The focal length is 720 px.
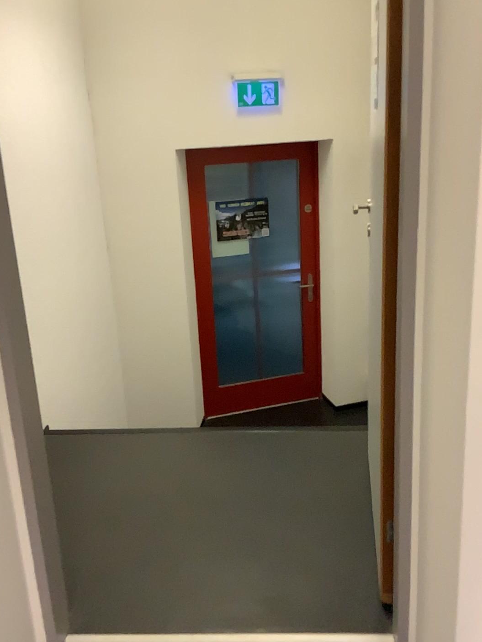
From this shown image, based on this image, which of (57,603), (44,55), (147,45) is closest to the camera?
(57,603)

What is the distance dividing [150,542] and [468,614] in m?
1.34

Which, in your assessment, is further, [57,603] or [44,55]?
[44,55]

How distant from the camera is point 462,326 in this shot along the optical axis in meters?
1.21

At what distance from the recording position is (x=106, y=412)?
4.49 m

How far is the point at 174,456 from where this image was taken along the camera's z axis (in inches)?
118

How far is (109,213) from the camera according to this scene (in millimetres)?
4777

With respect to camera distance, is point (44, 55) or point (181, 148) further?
point (181, 148)

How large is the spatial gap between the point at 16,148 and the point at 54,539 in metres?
1.99

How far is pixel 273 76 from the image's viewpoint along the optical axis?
485cm

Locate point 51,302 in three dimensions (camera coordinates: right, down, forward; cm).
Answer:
(-100, -10, 386)

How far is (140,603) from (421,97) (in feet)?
5.20

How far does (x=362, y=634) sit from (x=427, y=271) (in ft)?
3.43

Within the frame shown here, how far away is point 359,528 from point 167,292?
9.25 feet

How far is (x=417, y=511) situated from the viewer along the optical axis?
5.49 feet

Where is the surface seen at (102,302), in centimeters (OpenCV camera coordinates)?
(-87, -12, 461)

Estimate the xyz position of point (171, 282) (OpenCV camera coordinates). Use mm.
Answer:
(-472, -263, 4926)

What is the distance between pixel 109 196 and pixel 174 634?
3287 millimetres

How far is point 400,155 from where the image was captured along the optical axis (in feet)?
5.51

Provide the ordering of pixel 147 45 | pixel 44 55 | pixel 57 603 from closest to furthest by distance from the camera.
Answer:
pixel 57 603 → pixel 44 55 → pixel 147 45

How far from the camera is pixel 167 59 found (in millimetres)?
4619

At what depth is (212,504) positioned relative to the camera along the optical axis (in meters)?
2.63

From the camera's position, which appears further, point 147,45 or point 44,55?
point 147,45
